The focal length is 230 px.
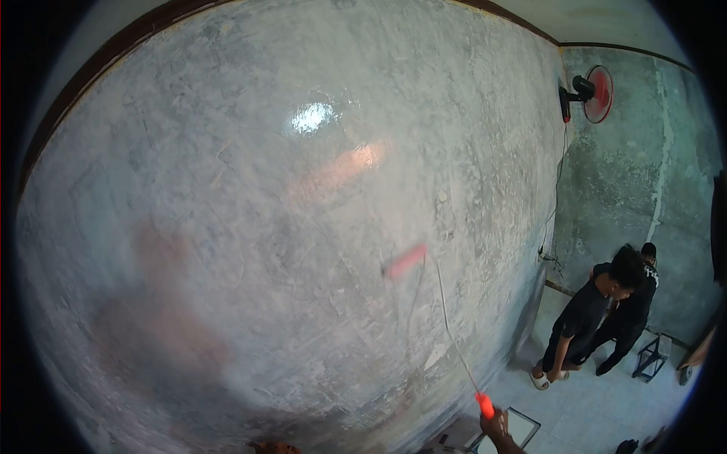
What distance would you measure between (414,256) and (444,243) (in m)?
0.098

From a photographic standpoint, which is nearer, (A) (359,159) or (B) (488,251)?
(A) (359,159)

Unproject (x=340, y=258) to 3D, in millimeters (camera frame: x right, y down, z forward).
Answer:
(-57, 52, 407)

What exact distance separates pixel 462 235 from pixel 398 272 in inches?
8.70

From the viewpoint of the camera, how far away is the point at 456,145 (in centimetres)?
49.8

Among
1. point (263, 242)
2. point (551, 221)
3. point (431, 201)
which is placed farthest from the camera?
point (551, 221)

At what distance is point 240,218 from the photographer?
0.977 feet

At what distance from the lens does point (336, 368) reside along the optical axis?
47.8 centimetres

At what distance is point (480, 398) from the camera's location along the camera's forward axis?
0.435 metres

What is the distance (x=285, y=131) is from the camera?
0.301 m

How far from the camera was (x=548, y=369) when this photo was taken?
3.197ft

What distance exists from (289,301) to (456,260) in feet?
1.452

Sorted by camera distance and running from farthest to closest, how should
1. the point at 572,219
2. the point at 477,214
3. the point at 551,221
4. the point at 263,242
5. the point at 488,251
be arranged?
the point at 572,219 → the point at 551,221 → the point at 488,251 → the point at 477,214 → the point at 263,242

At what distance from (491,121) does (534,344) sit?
2639 millimetres

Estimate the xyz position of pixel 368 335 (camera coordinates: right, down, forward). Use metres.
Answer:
(-0.011, 0.248, 0.503)

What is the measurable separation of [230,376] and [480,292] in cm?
80.2

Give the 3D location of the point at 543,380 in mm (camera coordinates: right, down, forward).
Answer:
(1556, 1396, 1348)

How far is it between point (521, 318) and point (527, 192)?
3.385 ft

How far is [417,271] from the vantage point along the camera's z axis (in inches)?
20.80

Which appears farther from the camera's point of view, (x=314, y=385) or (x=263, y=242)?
(x=314, y=385)

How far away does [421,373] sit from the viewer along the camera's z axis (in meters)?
0.709

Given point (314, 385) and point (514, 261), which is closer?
point (314, 385)

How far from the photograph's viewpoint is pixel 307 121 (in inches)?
12.28
